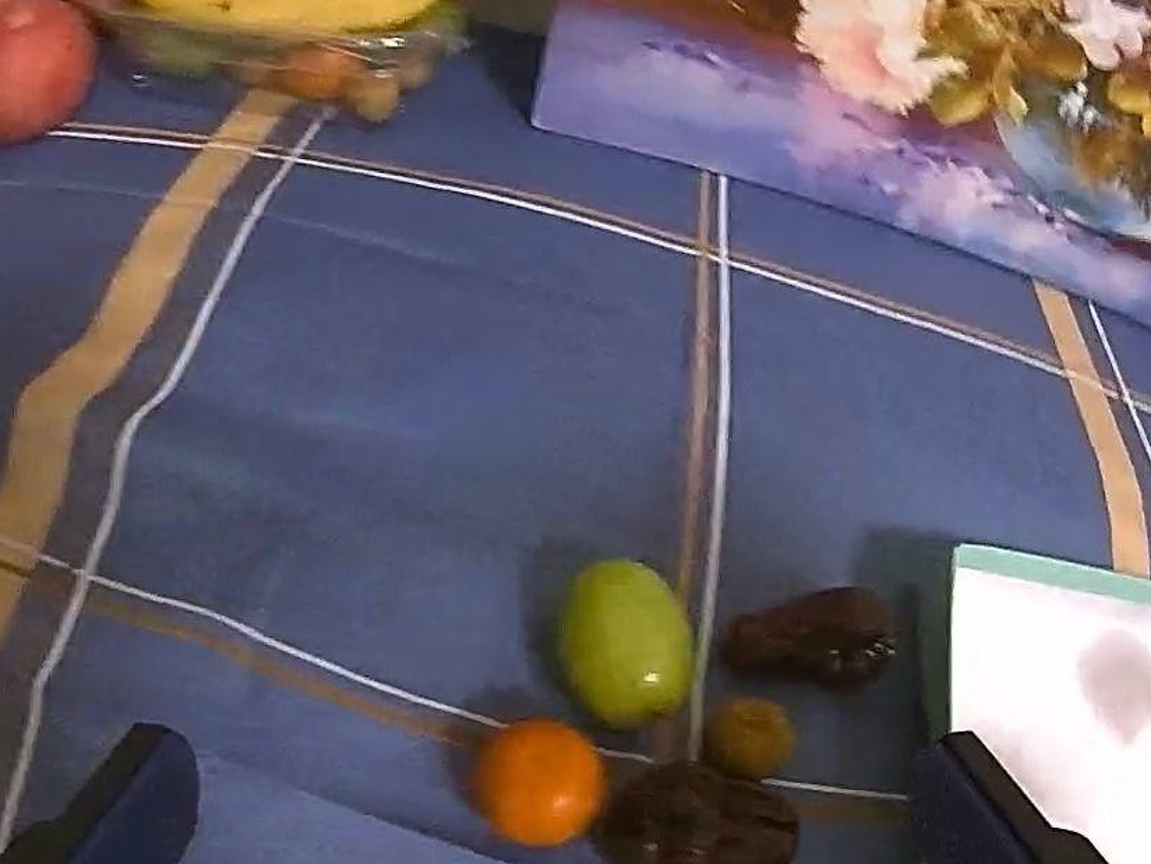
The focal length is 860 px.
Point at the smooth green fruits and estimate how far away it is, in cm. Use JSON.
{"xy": [624, 644], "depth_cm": 23.2}
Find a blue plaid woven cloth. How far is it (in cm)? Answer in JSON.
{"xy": [324, 392], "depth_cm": 29.3}
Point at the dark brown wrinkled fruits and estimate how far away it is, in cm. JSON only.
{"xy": [701, 828], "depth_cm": 21.2}
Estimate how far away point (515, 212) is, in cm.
35.9
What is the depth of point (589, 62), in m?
0.373
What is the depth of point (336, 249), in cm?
33.0
